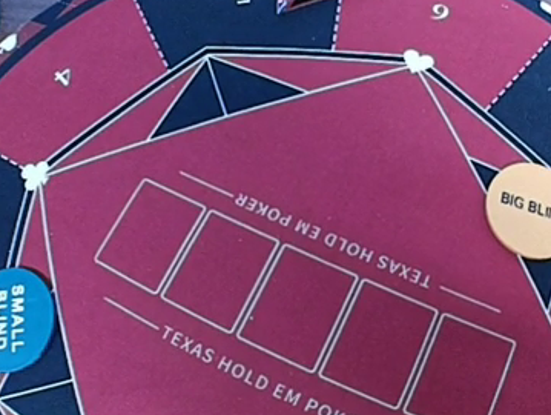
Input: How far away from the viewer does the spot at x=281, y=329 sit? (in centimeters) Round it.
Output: 21 cm
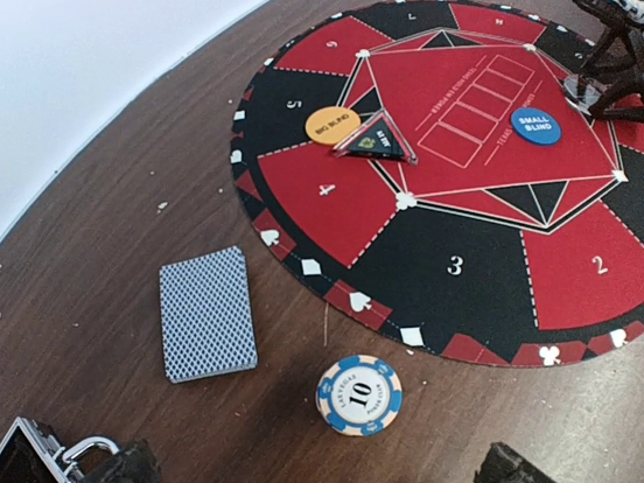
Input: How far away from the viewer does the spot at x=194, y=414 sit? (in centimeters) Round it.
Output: 23 cm
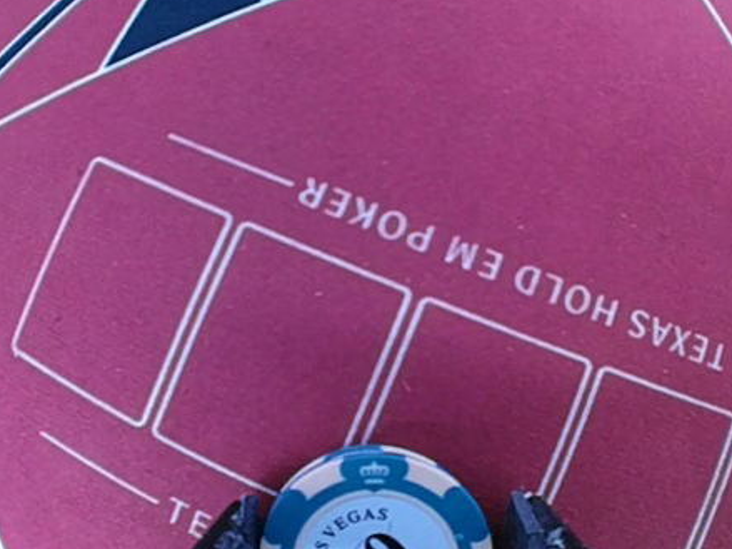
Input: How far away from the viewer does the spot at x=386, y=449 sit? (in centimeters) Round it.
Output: 9 cm
